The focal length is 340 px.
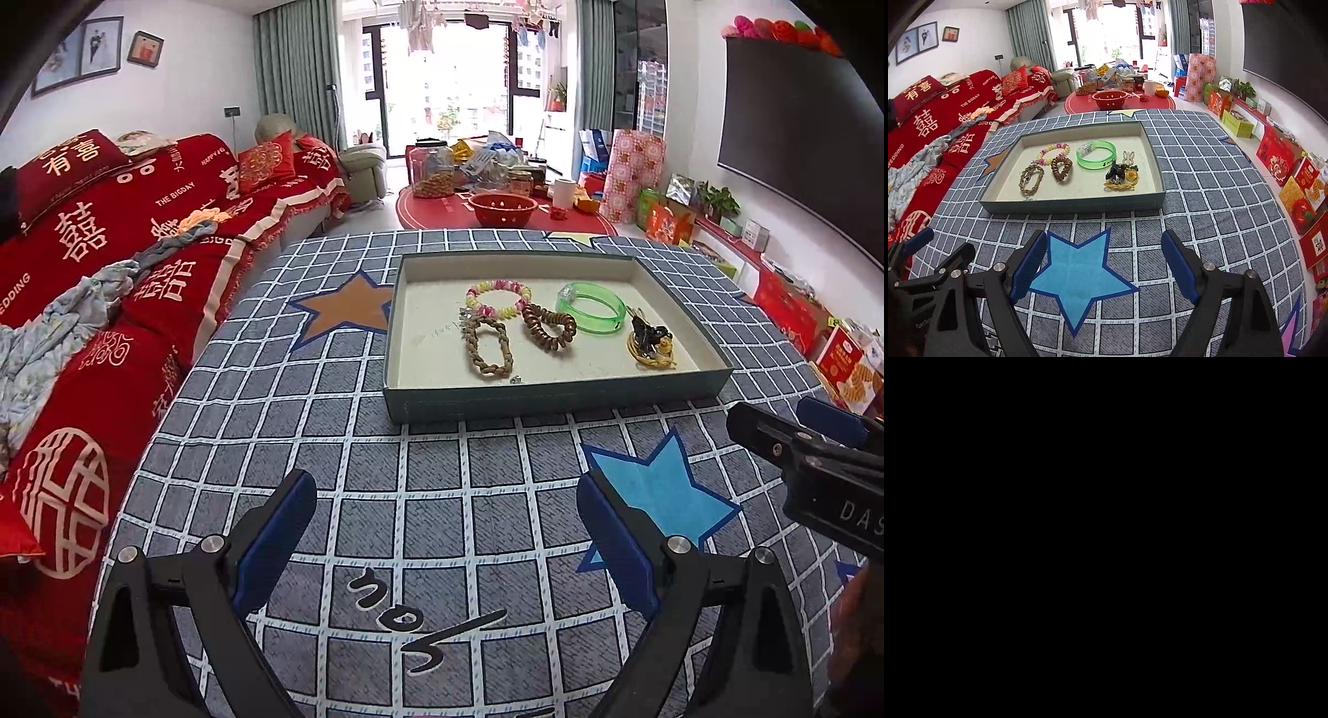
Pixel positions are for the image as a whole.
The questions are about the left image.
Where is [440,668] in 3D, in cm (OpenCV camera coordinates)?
(-0.3, 14.1, 12.1)

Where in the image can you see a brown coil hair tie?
[548,326]

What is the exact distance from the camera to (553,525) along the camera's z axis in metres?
0.177

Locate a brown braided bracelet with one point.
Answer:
[489, 348]

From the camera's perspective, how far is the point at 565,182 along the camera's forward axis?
94.2 centimetres

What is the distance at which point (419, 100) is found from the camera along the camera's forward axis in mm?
3337

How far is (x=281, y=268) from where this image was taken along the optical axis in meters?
0.435

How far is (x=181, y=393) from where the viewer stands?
0.851 feet

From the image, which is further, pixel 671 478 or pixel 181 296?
pixel 181 296

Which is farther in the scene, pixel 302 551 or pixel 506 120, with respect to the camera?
pixel 506 120

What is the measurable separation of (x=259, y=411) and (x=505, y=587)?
0.221 meters

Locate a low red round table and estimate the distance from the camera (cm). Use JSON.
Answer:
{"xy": [433, 213], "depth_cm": 93.9}

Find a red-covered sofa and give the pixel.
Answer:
(137, 327)

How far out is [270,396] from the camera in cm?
25.8

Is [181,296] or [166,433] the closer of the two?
[166,433]

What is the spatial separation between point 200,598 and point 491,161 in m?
1.420

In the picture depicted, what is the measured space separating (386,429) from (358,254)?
1.050 feet

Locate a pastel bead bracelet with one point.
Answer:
[497, 296]

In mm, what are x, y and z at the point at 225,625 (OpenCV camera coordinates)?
(-41, 45, 40)

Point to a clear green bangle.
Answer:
(591, 307)

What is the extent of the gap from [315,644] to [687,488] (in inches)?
9.74

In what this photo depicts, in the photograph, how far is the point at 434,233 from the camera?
494 mm

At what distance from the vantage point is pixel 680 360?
0.273 m
